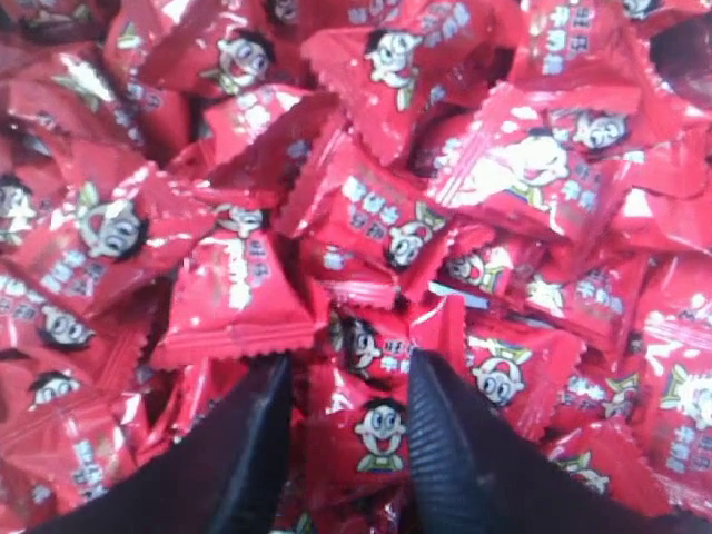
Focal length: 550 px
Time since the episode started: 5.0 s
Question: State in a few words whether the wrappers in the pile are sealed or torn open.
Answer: They look sealed.

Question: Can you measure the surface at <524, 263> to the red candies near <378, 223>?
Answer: 4.1 centimetres

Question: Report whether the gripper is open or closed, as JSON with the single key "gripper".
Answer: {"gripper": "open"}

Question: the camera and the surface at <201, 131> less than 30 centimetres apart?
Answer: yes

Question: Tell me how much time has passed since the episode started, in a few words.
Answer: 5.0 s

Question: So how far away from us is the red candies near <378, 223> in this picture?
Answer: 11.6 centimetres

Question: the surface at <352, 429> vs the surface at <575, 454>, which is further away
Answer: the surface at <575, 454>

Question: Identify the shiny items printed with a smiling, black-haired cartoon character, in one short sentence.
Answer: They are individually wrapped candies.

